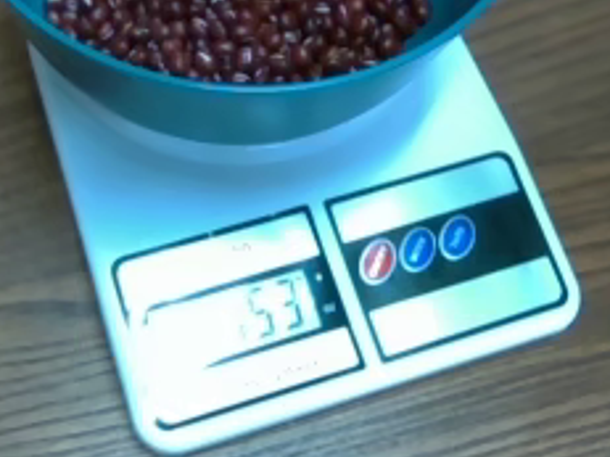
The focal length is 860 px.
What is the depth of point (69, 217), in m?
0.304
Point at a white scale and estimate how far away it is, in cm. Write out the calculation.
Pixel: (334, 262)
Opposite edges: (87, 258), (511, 136)
Size in pixels = √((511 - 87)² + (258 - 136)²) = 441 px
True size ≈ 15.1 cm
Distance = focal length × true size / size in pixels = 860 × 15.1 / 441 = 29.4 cm
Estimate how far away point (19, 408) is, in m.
0.276
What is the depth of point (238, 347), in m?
0.269
